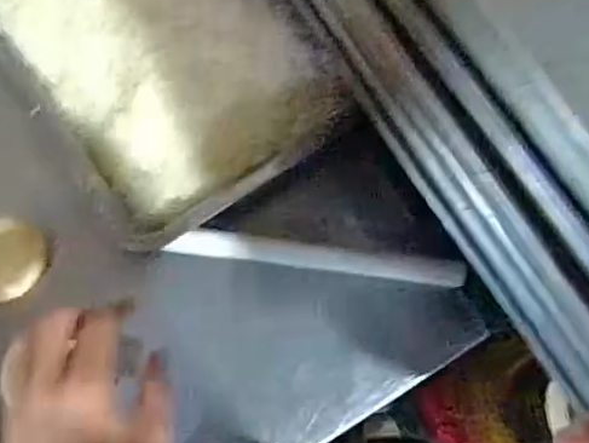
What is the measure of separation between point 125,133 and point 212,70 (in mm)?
94

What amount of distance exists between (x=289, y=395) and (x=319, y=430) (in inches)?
1.46

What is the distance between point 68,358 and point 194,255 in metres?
0.190

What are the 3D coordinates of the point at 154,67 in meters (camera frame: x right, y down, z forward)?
(-0.124, -0.136, 0.608)

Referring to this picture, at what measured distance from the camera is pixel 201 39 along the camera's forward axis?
23.62 inches

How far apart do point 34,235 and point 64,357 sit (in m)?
0.215

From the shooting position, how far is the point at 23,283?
22.90 inches

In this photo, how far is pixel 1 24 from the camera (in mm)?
611

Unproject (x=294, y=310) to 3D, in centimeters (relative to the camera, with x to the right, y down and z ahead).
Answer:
(-0.1, 7.5, 60.3)

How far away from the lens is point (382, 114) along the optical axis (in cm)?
49.5

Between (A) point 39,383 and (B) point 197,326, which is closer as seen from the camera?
(A) point 39,383

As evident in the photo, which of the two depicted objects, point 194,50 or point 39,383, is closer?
point 39,383

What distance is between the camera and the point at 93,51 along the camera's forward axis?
2.024 feet

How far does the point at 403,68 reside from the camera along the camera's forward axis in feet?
1.380

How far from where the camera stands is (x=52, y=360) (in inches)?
15.89

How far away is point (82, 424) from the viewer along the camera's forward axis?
393 millimetres

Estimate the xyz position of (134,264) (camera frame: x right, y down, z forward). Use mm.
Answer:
(-137, 37, 597)

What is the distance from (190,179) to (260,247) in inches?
3.32

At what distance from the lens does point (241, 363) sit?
58.7 centimetres

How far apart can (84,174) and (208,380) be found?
20.5 cm

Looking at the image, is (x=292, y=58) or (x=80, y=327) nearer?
(x=80, y=327)
